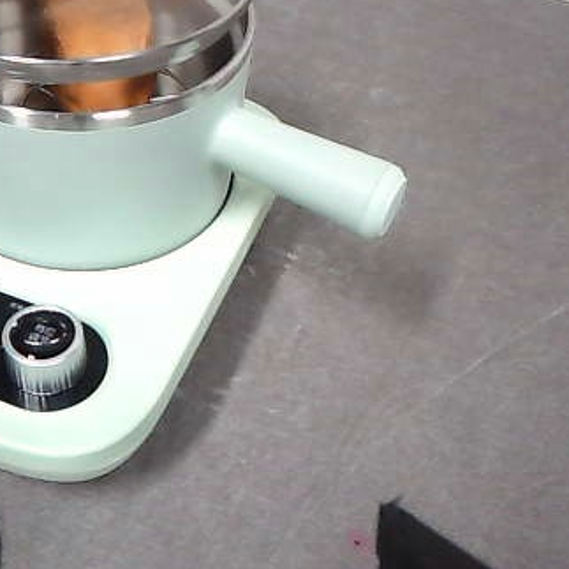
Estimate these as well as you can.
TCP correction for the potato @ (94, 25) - left 3.8 cm / up 7.5 cm
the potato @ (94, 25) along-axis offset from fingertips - 25.4 cm
